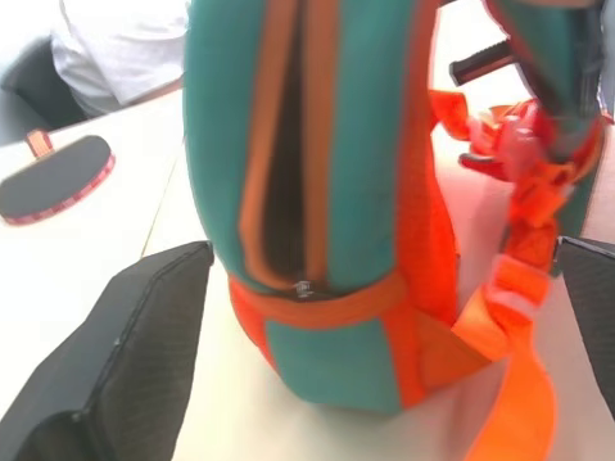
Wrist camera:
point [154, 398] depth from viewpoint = 3 inches
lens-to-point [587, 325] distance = 4 inches
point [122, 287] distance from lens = 3 inches
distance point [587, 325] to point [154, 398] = 3 inches
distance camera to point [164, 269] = 3 inches
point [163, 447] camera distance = 3 inches
